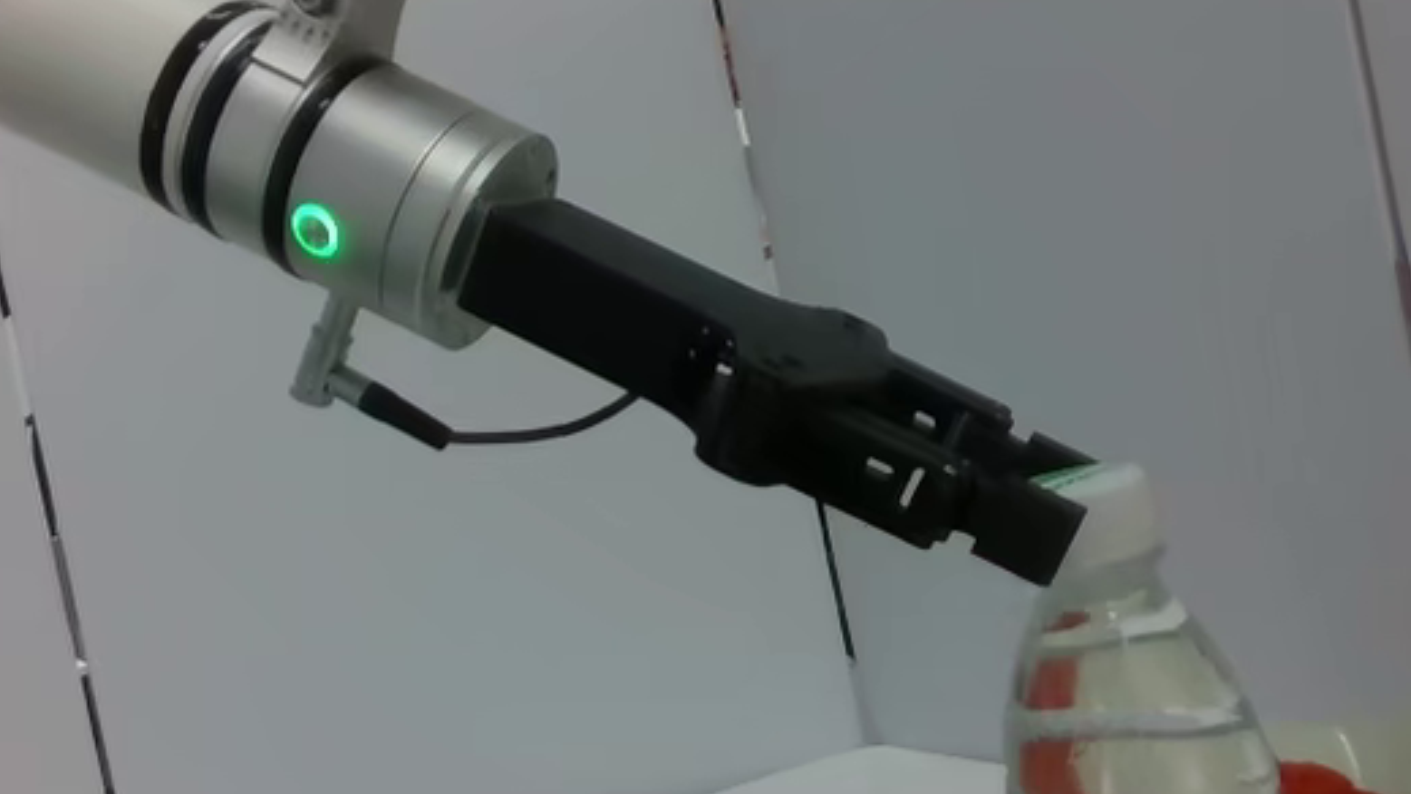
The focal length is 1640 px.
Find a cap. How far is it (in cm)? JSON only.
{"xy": [1124, 531], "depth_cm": 36.9}
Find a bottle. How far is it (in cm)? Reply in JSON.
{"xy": [1143, 770], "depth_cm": 36.0}
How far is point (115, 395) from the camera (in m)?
0.809
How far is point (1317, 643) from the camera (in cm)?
65.7
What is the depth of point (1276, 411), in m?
0.652
